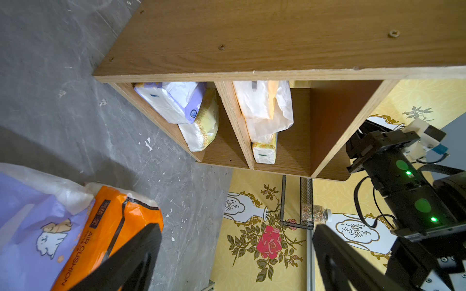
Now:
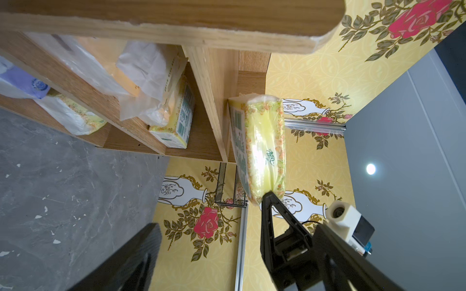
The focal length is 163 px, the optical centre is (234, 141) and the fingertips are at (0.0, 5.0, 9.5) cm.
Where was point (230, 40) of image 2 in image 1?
[434, 73]
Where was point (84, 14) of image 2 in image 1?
[317, 67]
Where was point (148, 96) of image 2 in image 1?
[282, 118]
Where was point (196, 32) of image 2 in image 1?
[407, 70]
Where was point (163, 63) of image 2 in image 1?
[289, 92]
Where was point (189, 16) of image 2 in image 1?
[400, 60]
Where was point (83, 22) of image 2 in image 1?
[315, 72]
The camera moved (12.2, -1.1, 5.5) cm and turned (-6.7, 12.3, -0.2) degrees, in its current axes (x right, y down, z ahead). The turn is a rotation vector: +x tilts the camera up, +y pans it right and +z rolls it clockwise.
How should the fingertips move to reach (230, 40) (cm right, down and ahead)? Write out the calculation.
Match in image 1: (434, 73)
Lens distortion: small
Without the rotation = (434, 73) rotated by (6.7, -12.3, 0.2) degrees = (371, 66)
Parallax in x = 371 - 230 = 141 px
Pixels from centre = 371 - 234 = 137 px
Depth = (focal length * move right - pixels from centre * move ahead) / parallax = (163 * 12.2 - 137 * 5.5) / 141 = (1988.6 - 753.5) / 141 = 1235.1 / 141 = 8.8 cm
Right of the camera ≈ -0.2 cm
Down from the camera ≈ -5.1 cm
Offset = (right, down, depth) - fingertips = (-0.2, -5.1, 8.8) - (0.0, 5.0, 9.5) = (-0.2, -10.1, -0.7) cm
Between the fingers? no
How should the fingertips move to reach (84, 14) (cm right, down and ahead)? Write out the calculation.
Match in image 1: (317, 67)
Lens distortion: small
Without the rotation = (317, 67) rotated by (6.7, -12.3, 0.2) degrees = (280, 50)
Parallax in x = 280 - 84 = 196 px
Pixels from centre = 280 - 234 = 46 px
Depth = (focal length * move right - pixels from centre * move ahead) / parallax = (163 * 12.2 - 46 * 5.5) / 196 = (1988.6 - 253) / 196 = 1735.6 / 196 = 8.9 cm
Right of the camera ≈ -8.2 cm
Down from the camera ≈ -6.5 cm
Offset = (right, down, depth) - fingertips = (-8.2, -6.5, 8.9) - (0.0, 5.0, 9.5) = (-8.2, -11.5, -0.6) cm
Between the fingers? no
